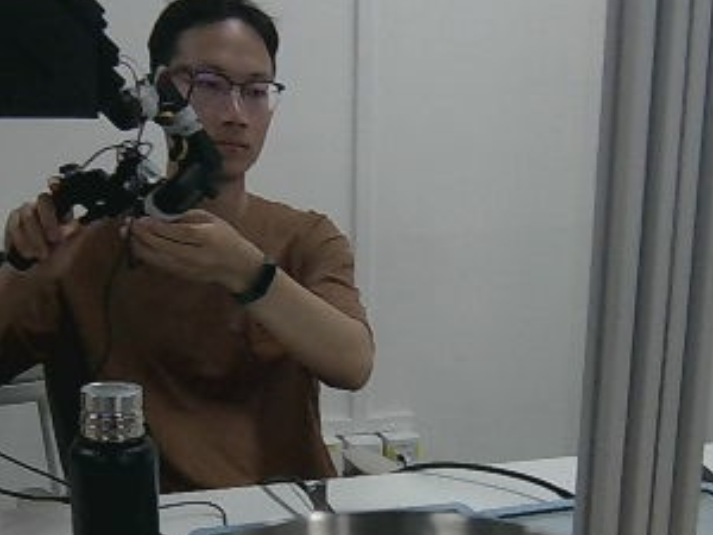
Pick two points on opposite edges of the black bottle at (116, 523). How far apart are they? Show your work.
Physical size ≈ 6.6 cm
Endpoints: (73, 525), (158, 523)
Apparent size = √((158 − 73)² + (525 − 523)²) = 85 px
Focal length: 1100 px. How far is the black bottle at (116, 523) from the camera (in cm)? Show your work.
Distance from the camera = focal length × physical size ÷ apparent size = 1100 × 6.6 ÷ 85 = 85.4 cm
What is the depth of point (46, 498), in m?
1.24
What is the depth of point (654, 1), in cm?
58.0
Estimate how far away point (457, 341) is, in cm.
261.5
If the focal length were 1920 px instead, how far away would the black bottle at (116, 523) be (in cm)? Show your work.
Distance from the camera = focal length × physical size ÷ apparent size = 1920 × 6.6 ÷ 85 = 149.1 cm
